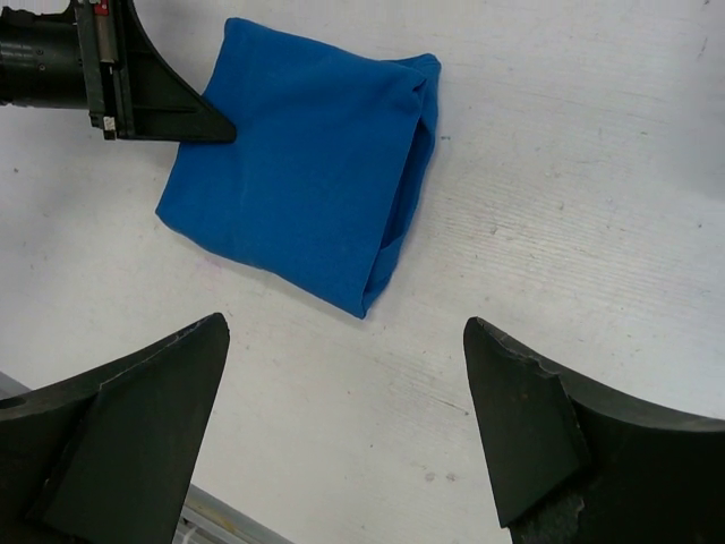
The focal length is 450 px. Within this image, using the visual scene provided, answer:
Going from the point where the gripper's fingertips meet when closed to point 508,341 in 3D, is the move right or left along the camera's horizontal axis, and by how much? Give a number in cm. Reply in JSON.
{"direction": "right", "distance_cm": 4.5}

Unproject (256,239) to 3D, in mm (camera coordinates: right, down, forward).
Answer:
(-83, -30, 345)

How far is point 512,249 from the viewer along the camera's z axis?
31.2cm

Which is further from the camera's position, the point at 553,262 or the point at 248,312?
the point at 248,312

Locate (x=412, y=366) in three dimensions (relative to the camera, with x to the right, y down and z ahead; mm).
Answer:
(37, 65, 331)

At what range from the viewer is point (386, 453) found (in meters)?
0.335

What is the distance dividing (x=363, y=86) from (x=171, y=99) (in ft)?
0.480

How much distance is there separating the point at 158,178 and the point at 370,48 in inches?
8.85

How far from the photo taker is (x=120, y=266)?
421mm

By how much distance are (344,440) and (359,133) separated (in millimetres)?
235

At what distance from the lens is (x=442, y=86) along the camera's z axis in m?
0.331

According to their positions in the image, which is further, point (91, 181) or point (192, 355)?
point (91, 181)

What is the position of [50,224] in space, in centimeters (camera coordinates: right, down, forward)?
(-32.2, -5.5, 45.2)

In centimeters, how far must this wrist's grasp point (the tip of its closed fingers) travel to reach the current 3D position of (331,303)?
19.3

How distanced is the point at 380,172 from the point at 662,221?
18.9 centimetres

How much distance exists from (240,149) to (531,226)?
0.761 ft

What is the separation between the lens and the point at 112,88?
1.014 ft

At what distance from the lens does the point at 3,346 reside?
0.468 metres

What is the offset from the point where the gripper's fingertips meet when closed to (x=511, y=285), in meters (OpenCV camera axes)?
(0.111, -0.012, 0.162)

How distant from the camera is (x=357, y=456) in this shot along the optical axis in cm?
34.2

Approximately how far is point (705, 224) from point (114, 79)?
40.5 centimetres

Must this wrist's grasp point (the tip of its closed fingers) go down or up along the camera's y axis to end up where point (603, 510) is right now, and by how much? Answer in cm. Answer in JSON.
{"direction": "down", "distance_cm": 1.8}

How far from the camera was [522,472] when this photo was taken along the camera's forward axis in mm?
97

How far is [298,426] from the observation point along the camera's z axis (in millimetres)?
358

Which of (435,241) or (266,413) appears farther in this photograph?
(266,413)

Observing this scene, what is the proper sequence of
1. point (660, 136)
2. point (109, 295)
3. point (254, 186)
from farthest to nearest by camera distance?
point (109, 295) → point (254, 186) → point (660, 136)

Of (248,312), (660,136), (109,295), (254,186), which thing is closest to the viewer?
(660,136)
